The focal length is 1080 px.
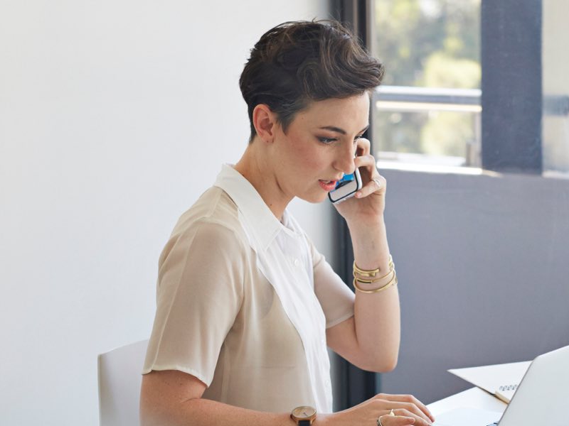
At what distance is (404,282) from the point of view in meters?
3.13

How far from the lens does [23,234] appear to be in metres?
2.27

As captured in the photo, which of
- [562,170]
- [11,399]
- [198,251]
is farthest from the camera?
[562,170]

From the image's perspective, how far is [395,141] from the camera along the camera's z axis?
3237 mm

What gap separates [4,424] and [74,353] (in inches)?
9.2

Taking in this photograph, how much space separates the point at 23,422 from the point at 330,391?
0.79m

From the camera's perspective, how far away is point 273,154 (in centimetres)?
166

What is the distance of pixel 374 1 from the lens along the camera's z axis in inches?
123

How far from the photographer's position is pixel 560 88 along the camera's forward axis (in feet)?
9.20

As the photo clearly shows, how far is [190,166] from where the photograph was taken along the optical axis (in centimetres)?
273

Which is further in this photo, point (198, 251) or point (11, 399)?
point (11, 399)

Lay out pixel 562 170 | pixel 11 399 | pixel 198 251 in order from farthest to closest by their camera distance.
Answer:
pixel 562 170, pixel 11 399, pixel 198 251

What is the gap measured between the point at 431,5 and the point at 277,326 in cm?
163

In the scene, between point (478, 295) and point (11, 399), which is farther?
point (478, 295)

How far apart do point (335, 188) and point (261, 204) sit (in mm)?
203

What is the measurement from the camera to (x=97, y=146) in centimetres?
244

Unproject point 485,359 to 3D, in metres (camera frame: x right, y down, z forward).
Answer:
(0.56, 0.41, 3.01)

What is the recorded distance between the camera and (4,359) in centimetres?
225

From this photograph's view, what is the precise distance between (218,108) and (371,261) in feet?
3.39

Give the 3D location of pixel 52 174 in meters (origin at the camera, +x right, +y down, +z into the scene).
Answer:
(-0.48, -0.08, 2.32)

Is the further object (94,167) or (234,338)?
(94,167)

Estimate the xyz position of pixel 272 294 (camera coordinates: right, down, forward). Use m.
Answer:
(-0.02, 0.12, 1.61)

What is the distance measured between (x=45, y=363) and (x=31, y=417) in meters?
0.12
